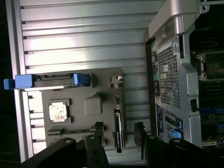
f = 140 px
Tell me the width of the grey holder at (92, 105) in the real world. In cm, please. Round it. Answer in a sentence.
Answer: The real width of the grey holder at (92, 105) is roughly 3 centimeters.
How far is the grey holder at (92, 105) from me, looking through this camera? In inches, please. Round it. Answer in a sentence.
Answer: The grey holder at (92, 105) is at a depth of 9 inches.
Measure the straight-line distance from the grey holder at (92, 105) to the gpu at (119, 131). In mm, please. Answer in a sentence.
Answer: Going straight from the grey holder at (92, 105) to the gpu at (119, 131) covers 104 millimeters.
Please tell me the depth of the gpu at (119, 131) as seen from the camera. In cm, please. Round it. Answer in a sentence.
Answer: The depth of the gpu at (119, 131) is 29 centimeters.
